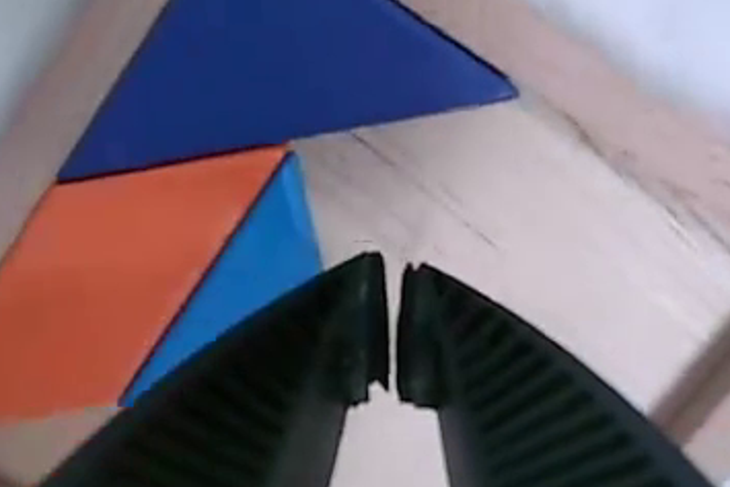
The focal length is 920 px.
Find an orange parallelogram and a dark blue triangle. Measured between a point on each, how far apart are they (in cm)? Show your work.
Orange parallelogram: pixel (95, 278), depth ≈ 13.5 cm
Dark blue triangle: pixel (280, 42), depth ≈ 12.3 cm
Gap in the image plane ≈ 4.4 cm
Depth gap = 13.5 - 12.3 = 1.2 cm
Total distance = sqrt(gap in the image plane^2 + depth gap^2) = sqrt(4.4^2 + 1.2^2) = 4.6 cm
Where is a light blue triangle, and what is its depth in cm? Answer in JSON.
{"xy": [239, 278], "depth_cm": 13.7}
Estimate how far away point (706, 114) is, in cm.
13.7
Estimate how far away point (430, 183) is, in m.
0.14
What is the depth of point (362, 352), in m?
0.12
